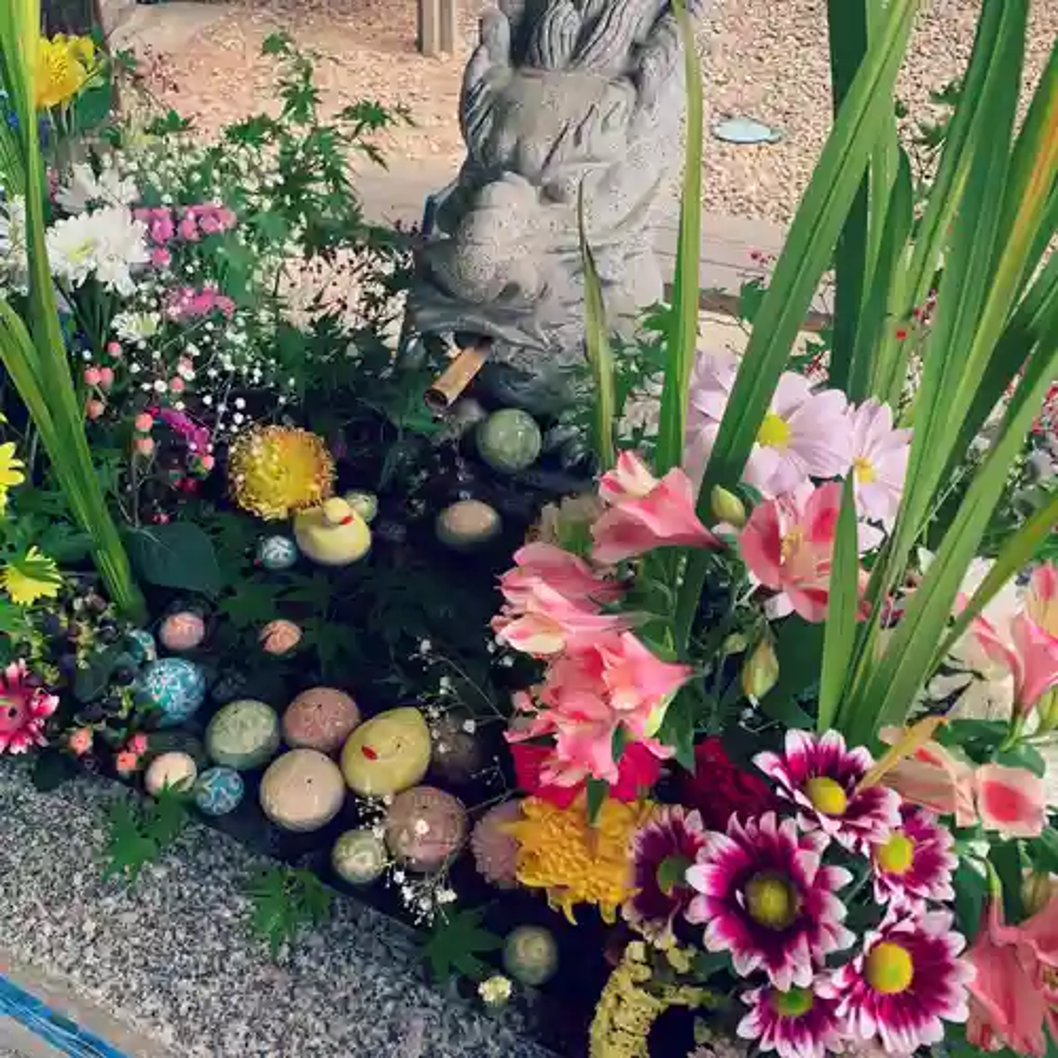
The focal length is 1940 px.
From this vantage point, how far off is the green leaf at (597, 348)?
I'd estimate 54.0 in.
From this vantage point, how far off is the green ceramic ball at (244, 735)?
I'd estimate 66.0 in.
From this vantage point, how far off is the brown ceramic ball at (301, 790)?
I'd estimate 63.9 in.
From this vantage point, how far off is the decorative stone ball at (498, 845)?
I'd estimate 62.2 in.
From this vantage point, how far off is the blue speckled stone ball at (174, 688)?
I'd estimate 66.9 in.
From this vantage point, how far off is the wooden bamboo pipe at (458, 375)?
I'd estimate 75.9 in.
